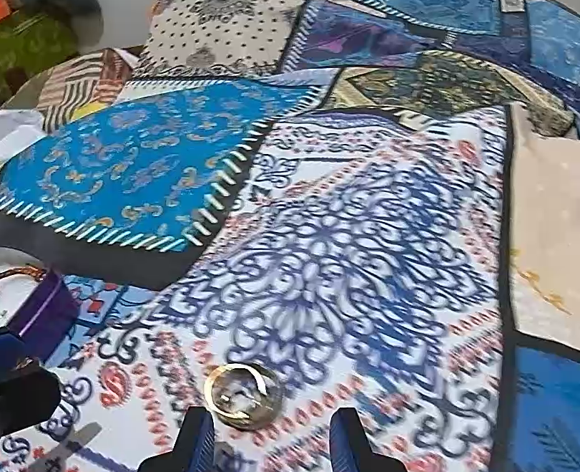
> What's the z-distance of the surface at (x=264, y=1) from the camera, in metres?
0.572
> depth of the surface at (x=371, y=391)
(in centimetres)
13.1
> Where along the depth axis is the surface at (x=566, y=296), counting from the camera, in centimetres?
16.5
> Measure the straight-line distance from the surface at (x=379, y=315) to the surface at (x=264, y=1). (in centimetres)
56.1
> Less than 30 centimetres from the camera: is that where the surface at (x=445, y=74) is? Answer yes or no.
No
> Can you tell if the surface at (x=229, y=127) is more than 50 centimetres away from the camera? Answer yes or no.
No
